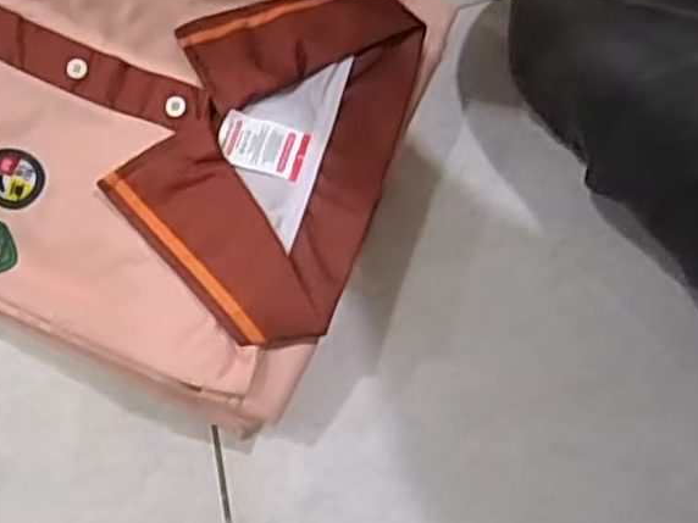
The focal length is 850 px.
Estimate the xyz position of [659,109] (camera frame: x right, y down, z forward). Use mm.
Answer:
(155, -79, 486)

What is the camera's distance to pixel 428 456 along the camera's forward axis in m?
0.524

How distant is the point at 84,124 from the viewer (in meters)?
0.475

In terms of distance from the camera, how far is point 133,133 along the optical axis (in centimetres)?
47.8

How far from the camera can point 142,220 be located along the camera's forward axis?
0.462m

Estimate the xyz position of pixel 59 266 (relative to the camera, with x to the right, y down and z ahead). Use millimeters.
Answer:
(-166, 3, 467)

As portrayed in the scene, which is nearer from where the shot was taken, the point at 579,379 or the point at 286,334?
the point at 286,334

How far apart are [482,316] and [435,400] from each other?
2.41 inches

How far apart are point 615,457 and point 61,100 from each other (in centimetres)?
39.4

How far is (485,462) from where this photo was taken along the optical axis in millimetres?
532

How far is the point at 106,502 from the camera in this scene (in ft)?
1.581

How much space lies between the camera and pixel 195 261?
0.459 meters

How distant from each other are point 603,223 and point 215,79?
0.261m

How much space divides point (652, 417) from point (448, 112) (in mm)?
225

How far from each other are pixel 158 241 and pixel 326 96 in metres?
0.126

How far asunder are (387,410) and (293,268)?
114 millimetres

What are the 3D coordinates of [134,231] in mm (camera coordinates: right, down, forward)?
(-120, -17, 464)

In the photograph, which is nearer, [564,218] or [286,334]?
[286,334]

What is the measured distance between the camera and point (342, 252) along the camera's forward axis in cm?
48.4

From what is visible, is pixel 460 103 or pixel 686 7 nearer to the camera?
pixel 686 7

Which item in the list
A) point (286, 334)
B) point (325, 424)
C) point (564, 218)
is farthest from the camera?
point (564, 218)

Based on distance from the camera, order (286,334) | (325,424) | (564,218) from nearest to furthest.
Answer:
1. (286,334)
2. (325,424)
3. (564,218)

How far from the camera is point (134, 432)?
0.492m
